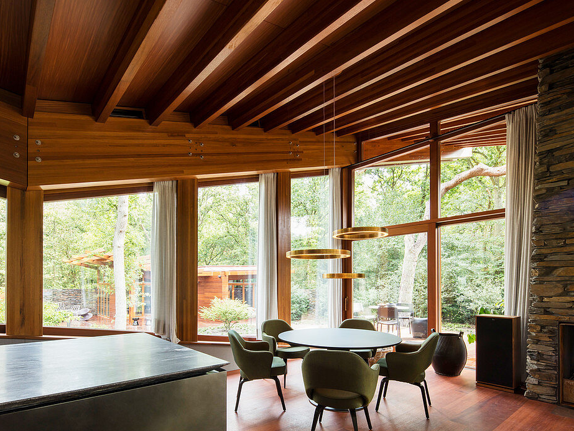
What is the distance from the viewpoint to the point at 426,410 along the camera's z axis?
4.14 m

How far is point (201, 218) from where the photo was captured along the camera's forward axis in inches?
255

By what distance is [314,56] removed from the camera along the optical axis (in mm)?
4648

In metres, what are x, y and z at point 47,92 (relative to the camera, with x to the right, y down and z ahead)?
(-2.93, -1.50, 5.04)

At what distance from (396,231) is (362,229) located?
2966mm

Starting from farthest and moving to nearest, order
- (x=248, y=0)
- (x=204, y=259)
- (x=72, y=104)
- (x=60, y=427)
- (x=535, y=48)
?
(x=204, y=259) → (x=72, y=104) → (x=535, y=48) → (x=248, y=0) → (x=60, y=427)

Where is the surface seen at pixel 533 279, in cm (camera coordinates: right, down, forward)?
(288, 75, 490)

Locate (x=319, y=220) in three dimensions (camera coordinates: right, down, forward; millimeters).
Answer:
(563, 83, 7267)

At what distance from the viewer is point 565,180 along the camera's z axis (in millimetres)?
4711

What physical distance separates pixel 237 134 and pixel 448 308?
4146 millimetres

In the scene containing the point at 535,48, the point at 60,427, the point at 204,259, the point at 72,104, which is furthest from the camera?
the point at 204,259

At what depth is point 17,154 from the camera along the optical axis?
4937mm

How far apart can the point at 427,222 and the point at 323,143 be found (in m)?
2.16

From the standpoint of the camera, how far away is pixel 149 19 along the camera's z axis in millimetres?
3305

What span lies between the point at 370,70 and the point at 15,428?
178 inches

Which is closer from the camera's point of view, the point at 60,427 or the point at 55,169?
the point at 60,427

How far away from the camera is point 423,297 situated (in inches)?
255

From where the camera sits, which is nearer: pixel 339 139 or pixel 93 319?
pixel 93 319

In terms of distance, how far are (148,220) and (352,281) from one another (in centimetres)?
362

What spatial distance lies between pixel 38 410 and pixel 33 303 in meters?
4.37

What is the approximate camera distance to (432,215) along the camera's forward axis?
6.46m

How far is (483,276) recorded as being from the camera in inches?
233
